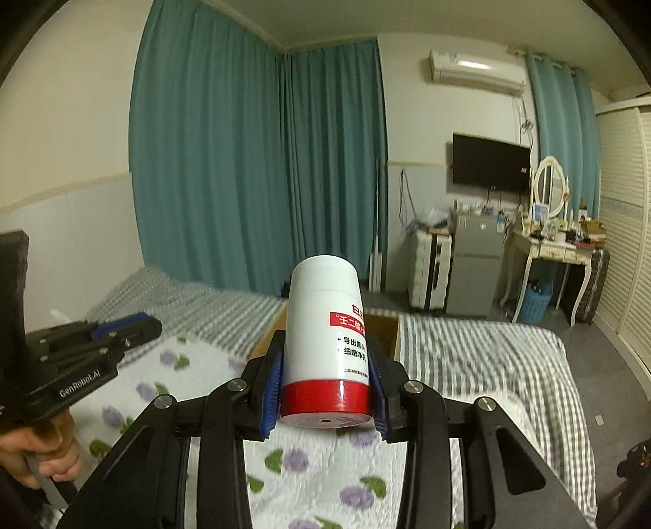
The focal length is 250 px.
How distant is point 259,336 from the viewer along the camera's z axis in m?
0.558

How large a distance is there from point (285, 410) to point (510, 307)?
234.1 centimetres

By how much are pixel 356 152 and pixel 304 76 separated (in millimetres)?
945

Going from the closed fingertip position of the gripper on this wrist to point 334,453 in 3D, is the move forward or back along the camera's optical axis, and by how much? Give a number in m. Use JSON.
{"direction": "forward", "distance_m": 0.189}

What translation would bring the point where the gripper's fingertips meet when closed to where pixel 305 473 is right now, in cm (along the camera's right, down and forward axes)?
(-3.1, 26.5, 15.8)

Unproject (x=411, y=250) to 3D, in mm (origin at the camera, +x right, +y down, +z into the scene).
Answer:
(700, -178, 1970)

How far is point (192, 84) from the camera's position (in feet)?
3.196

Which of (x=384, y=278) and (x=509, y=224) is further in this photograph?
(x=384, y=278)

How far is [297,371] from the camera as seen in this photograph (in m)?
0.092

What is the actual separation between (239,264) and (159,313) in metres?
1.079

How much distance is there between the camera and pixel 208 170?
1.273 m

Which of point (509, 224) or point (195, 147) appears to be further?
point (509, 224)

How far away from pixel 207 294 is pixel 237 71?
5.319ft

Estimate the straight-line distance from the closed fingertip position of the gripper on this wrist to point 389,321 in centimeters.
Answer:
34.2

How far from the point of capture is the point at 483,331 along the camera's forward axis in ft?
1.734

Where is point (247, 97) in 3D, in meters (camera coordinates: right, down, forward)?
(-0.576, -1.295, 1.462)

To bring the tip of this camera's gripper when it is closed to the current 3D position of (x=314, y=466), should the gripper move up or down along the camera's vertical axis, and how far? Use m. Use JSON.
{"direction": "down", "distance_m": 0.259}

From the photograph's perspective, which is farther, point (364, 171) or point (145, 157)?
point (364, 171)

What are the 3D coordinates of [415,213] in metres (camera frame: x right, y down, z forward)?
(0.761, -0.499, 1.999)

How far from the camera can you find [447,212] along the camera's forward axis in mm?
1687

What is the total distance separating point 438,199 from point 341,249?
1015 millimetres

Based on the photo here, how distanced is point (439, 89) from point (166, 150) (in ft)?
6.778

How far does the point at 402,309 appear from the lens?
197.2 centimetres

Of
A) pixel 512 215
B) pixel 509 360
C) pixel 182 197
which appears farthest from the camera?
pixel 512 215

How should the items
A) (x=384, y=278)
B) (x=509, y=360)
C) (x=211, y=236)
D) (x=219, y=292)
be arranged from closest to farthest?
(x=509, y=360) < (x=219, y=292) < (x=211, y=236) < (x=384, y=278)

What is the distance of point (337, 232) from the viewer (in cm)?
232.3

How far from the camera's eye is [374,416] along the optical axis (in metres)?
0.083
